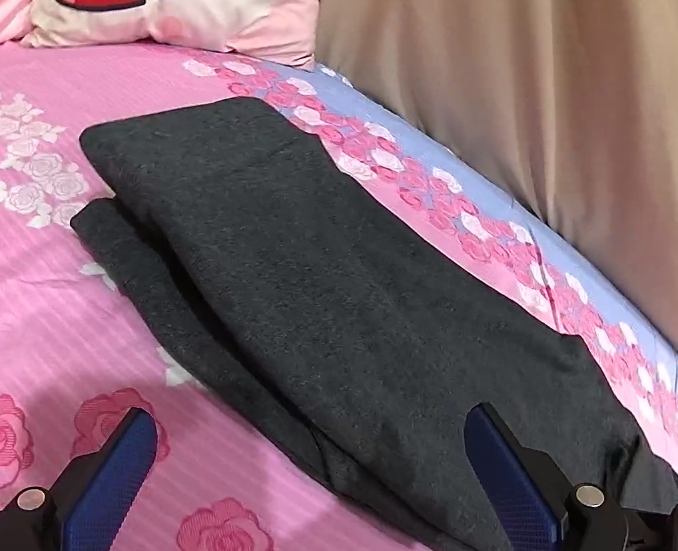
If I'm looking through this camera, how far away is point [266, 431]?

0.152 metres

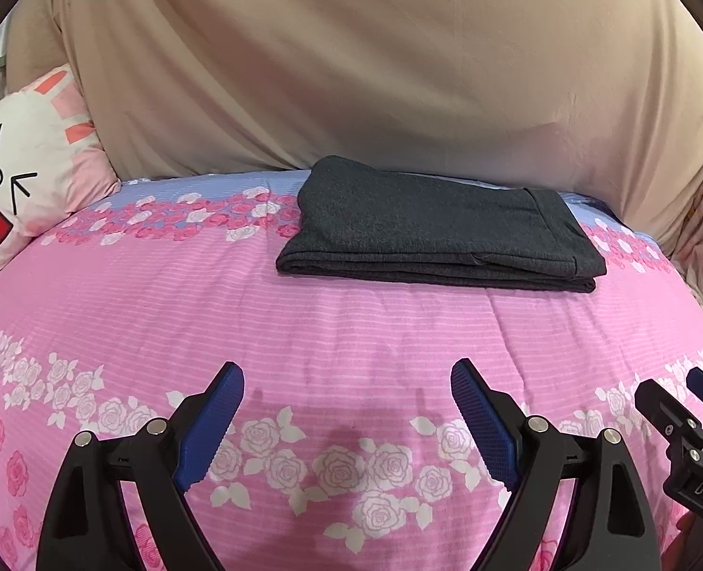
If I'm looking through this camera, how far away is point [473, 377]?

0.096 metres

